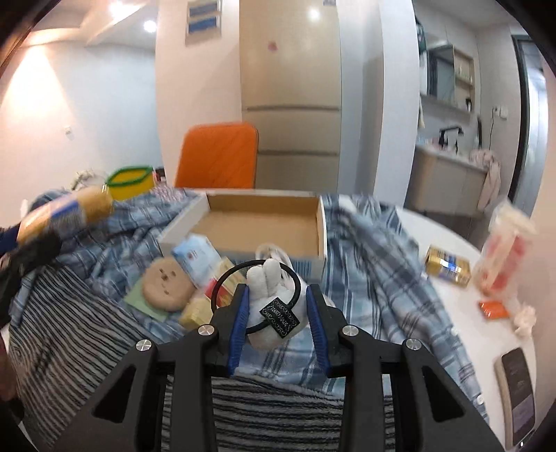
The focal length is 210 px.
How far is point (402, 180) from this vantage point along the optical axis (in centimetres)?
113.1

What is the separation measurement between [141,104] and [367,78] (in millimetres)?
3105

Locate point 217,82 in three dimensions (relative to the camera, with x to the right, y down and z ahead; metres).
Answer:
(-0.465, -1.167, 1.289)

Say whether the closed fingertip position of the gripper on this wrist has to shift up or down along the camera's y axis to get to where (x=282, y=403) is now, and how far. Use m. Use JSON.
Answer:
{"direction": "down", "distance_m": 0.078}

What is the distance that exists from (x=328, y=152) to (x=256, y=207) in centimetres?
79.3

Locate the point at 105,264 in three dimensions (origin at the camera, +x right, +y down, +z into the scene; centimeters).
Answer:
(-29.9, 5.2, 28.0)

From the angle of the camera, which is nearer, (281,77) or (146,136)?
(281,77)

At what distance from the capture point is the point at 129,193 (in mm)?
440

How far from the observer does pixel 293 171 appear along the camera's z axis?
44.47 inches

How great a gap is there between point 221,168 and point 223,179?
0.037 metres

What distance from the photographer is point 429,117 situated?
3.934ft

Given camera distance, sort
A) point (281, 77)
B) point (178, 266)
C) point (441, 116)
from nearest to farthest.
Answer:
point (178, 266) → point (281, 77) → point (441, 116)

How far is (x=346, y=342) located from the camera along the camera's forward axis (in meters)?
0.072

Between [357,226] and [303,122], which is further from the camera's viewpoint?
[303,122]

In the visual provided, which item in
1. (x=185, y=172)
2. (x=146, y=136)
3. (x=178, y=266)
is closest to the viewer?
(x=178, y=266)

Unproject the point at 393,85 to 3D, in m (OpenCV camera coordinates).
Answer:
(0.640, -0.826, 0.840)

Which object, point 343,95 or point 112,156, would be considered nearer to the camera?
point 343,95

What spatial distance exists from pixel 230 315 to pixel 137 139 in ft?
11.576

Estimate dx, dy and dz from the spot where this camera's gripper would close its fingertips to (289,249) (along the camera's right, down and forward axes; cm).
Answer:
(1.8, -1.4, 20.5)

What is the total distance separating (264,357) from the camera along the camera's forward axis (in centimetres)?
18.4

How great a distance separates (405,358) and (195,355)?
77 mm

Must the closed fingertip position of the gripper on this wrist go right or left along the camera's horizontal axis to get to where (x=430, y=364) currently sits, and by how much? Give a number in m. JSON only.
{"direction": "right", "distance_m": 0.054}

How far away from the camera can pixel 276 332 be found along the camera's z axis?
10.9 centimetres

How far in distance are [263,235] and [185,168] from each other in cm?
50.8

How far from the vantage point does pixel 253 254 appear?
10.27 inches

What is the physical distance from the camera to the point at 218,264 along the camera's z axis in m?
0.222

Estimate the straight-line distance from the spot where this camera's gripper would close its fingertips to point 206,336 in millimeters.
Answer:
62
